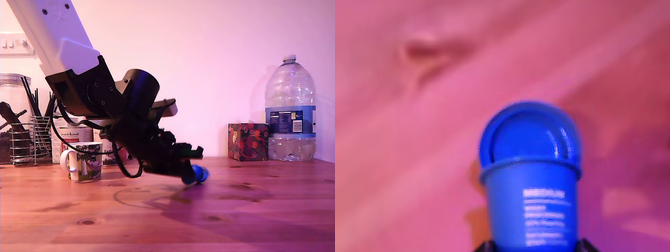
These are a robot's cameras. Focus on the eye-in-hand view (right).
measured distance the deep-blue coffee capsule located at (531, 203) to the point at (528, 169) - 1.0 cm
range delta the point at (475, 83) minus the point at (590, 185) - 3.3 cm
the point at (357, 235) distance to camera - 15.1 cm
measured distance the point at (357, 235) to the point at (590, 185) - 8.5 cm
the deep-blue coffee capsule located at (531, 203)-to-point at (361, 179) depth gap - 4.5 cm
Euclidean distance the point at (622, 234) to the point at (622, 59) - 8.9 cm
line length the point at (361, 179) to the point at (475, 83) - 6.4 cm
distance camera to the point at (528, 169) - 12.3 cm
